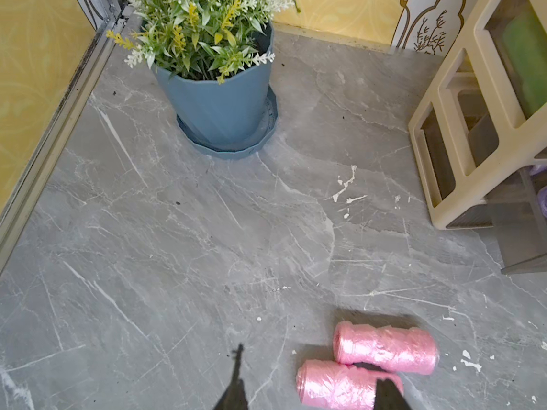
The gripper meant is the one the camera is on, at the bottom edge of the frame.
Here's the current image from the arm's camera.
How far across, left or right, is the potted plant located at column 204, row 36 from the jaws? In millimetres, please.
left 91

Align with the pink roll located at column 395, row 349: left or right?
right

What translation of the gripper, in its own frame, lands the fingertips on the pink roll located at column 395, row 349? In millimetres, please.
right 88, down 168, forward 168

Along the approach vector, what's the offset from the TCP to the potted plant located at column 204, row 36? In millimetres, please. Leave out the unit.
260

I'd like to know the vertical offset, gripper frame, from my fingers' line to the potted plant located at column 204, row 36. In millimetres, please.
up 93

